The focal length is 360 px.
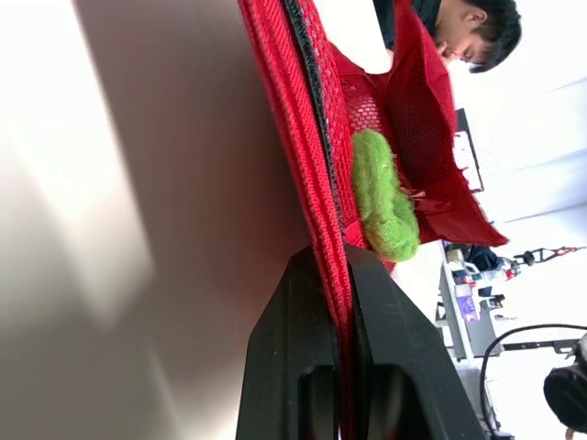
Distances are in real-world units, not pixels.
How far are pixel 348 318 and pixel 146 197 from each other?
58 mm

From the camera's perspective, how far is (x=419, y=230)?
18.2 cm

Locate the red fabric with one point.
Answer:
[332, 276]

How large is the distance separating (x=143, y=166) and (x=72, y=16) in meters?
0.037

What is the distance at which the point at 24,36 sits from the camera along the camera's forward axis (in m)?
0.071

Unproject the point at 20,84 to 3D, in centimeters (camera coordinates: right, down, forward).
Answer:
(-5.4, -2.7, 6.9)

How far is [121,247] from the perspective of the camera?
8.0 centimetres

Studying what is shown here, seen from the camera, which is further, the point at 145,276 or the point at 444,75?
the point at 444,75

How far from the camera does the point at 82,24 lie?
0.083 meters

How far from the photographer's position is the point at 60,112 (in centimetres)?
7.5

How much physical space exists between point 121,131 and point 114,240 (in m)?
0.028

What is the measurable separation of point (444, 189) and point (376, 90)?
66 millimetres

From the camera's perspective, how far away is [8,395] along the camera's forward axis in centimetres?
6.1

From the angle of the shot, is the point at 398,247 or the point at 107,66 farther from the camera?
the point at 398,247

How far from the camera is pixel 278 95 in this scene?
6.3 centimetres

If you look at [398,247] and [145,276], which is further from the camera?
[398,247]

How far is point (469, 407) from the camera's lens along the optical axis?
57mm

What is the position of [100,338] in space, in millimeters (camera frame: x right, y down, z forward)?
(-40, 24, 73)
